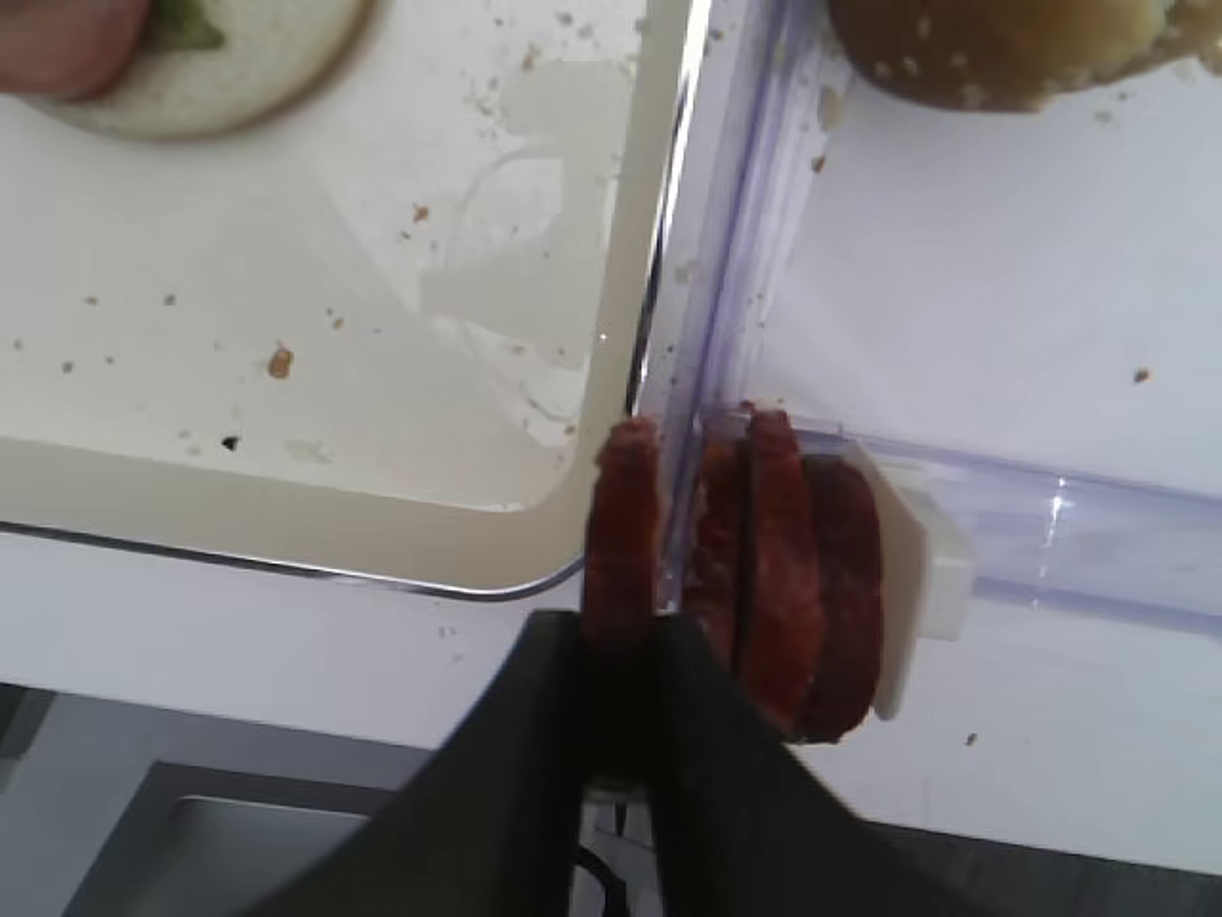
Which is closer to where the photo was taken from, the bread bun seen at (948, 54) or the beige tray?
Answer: The bread bun.
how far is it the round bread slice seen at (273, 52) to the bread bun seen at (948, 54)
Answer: 12.2 cm.
